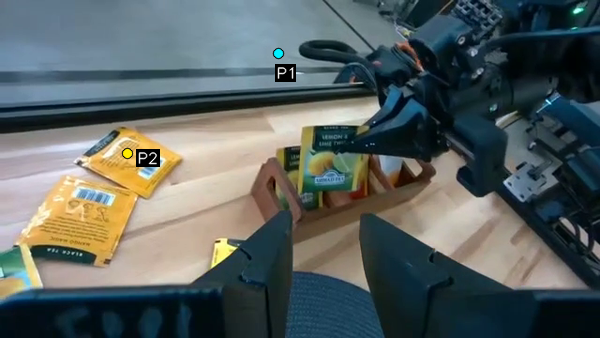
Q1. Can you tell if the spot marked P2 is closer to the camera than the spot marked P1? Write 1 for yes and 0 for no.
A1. 1

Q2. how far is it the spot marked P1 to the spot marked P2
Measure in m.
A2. 2.27

